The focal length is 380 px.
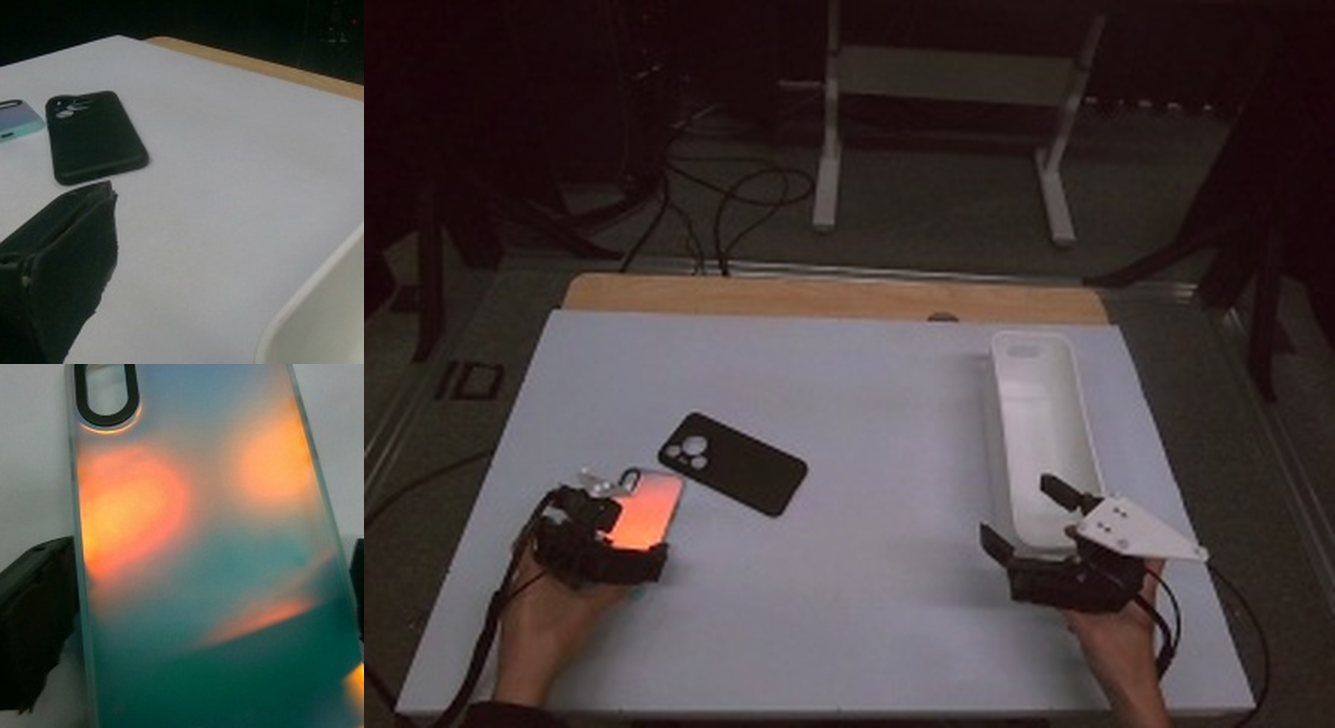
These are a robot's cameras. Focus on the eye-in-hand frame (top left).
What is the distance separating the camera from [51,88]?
50.1 cm

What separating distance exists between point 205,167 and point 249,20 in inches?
53.81

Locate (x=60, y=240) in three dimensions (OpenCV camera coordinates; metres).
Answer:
(-0.022, 0.011, 0.073)

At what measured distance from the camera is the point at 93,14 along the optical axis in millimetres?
1366

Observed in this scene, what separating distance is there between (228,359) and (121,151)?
8.11 inches

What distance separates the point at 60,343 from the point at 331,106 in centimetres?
40.1

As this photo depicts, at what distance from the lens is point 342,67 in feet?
6.07

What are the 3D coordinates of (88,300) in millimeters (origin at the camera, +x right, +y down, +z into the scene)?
(-19, 25, 83)

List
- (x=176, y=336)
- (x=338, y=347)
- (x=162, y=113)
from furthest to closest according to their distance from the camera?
(x=162, y=113) > (x=176, y=336) > (x=338, y=347)

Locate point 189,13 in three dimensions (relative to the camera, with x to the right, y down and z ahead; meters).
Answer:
(0.036, -0.688, 1.557)

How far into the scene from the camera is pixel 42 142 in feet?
1.27

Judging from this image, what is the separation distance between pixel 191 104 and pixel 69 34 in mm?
1052

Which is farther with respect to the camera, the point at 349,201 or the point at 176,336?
the point at 349,201

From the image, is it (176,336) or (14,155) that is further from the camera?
(14,155)

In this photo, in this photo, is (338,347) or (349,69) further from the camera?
(349,69)

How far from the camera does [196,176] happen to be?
0.32 metres

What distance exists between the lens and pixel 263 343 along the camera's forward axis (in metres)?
0.09

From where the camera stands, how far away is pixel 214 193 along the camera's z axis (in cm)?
29.8

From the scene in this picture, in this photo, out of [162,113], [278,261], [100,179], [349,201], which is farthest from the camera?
[162,113]

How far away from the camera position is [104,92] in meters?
0.46

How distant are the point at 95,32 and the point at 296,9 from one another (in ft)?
2.48

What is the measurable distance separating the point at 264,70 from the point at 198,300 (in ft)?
1.40

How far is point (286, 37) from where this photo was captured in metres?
1.50
